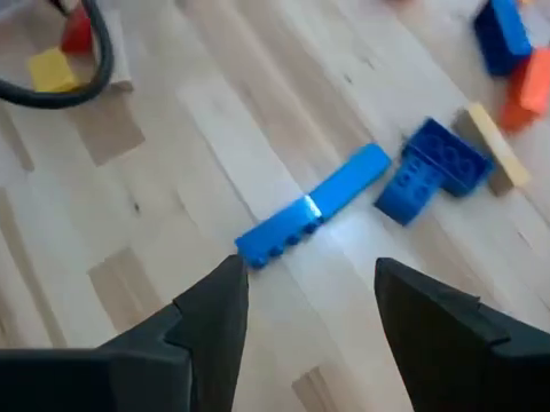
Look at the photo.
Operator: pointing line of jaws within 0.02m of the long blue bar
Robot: Nope
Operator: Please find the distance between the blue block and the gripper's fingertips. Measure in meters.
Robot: 0.219m
